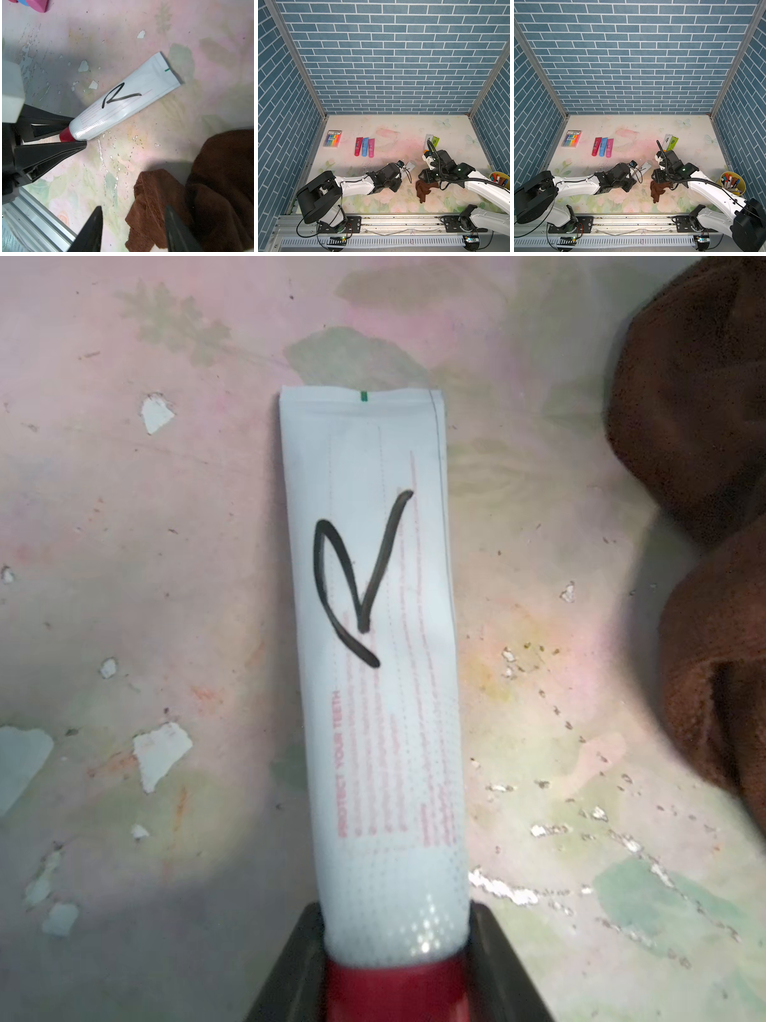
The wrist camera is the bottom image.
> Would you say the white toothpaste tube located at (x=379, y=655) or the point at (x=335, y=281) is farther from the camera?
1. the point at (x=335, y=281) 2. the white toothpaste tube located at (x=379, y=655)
1
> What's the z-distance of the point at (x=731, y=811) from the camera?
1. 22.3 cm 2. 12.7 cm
2
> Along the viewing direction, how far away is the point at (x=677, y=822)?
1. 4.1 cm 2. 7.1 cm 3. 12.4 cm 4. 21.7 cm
3
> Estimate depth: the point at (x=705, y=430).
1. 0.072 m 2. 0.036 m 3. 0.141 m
3
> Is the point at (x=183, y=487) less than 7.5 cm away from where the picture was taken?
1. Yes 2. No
2
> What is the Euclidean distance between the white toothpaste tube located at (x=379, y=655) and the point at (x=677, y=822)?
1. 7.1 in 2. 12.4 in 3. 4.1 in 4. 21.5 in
3
